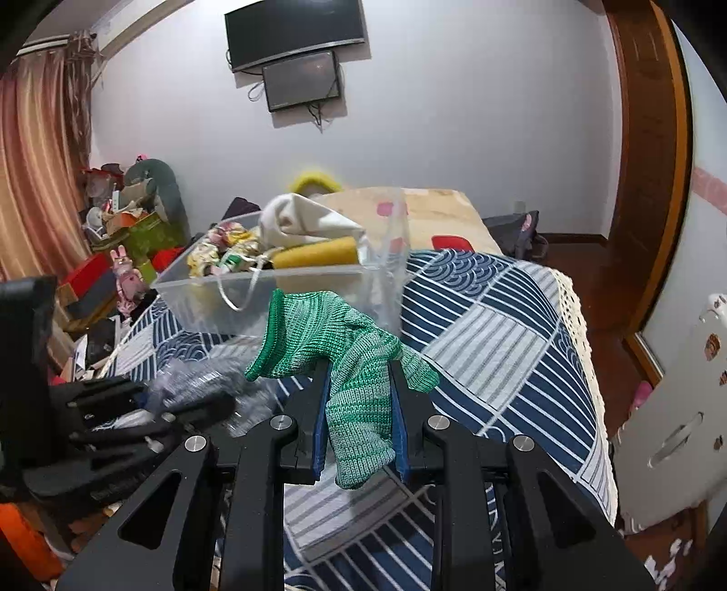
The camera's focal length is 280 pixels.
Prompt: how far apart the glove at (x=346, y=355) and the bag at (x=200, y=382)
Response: roughly 9.3 centimeters

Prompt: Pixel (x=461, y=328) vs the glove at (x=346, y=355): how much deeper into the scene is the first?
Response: 9.5 centimeters, approximately.

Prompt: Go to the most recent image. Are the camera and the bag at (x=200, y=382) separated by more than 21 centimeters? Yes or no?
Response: no

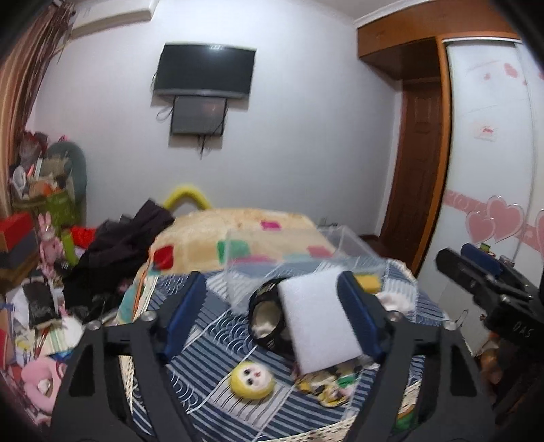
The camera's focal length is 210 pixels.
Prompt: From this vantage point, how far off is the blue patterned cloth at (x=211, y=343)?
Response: Maybe 24.1 centimeters.

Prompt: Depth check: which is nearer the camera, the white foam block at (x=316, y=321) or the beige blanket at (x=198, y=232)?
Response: Closer: the white foam block

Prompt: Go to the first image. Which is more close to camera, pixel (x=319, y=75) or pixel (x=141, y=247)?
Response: Pixel (x=319, y=75) sits closer.

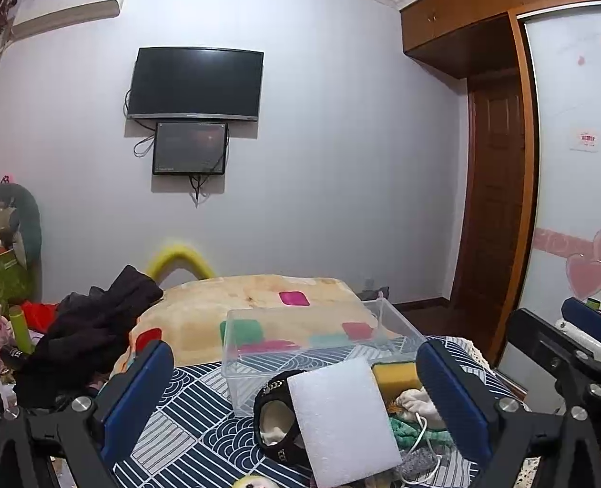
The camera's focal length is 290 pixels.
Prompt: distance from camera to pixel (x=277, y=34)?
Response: Pixel (x=277, y=34) sits about 147.0 centimeters away.

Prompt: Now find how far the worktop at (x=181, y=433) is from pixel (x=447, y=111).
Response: My estimate is 258.3 centimeters.

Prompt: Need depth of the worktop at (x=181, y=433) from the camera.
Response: It's roughly 26.4 centimeters from the lens.

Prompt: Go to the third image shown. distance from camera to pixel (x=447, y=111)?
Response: It's about 202.6 centimeters away.

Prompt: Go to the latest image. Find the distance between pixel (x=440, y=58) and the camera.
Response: 172.5 centimeters or so.

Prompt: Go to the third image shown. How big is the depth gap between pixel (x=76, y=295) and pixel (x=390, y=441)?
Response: About 65.1 centimeters.

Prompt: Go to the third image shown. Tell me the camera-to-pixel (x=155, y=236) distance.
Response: Approximately 149.4 centimeters.

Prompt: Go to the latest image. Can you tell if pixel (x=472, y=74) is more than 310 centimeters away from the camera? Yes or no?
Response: no

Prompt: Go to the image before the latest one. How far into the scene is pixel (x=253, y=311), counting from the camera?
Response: About 26.6 centimeters from the camera.

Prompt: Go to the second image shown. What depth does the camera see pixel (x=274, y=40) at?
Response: About 127.2 centimeters from the camera.

